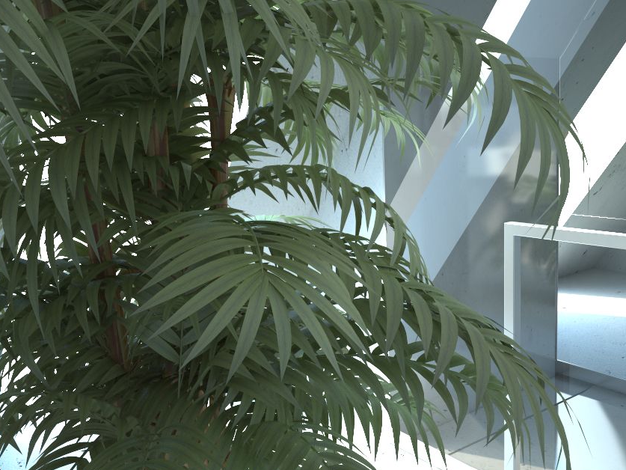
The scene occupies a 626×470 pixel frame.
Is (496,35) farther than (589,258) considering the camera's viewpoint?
Yes

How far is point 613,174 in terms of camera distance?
5.22 feet

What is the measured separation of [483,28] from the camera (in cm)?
183

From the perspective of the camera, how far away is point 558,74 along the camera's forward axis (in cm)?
167

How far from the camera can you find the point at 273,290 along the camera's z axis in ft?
1.55

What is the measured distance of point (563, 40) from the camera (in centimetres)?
165

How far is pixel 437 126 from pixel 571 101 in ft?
1.48

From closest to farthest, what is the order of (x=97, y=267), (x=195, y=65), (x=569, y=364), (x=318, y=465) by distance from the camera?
(x=318, y=465) → (x=195, y=65) → (x=97, y=267) → (x=569, y=364)

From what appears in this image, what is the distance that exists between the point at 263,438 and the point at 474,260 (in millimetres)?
1379

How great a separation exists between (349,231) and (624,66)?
1125mm

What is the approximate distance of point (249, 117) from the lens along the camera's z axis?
2.20ft

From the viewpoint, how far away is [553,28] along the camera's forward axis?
1.66 metres

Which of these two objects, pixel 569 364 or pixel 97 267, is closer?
pixel 97 267

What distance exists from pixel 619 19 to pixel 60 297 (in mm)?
1386

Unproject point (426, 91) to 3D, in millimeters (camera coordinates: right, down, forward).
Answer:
(349, -440, 2029)

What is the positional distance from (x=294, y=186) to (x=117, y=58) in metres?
0.29

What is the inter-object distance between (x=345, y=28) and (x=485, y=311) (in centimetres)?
151

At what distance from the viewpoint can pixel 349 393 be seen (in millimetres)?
797

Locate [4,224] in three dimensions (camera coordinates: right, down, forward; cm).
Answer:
(-28, -1, 59)

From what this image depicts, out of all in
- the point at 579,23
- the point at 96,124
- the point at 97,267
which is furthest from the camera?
the point at 579,23

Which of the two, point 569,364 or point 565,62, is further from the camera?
point 569,364

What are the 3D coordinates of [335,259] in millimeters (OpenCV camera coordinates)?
(18, 19, 535)

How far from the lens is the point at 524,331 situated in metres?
1.86
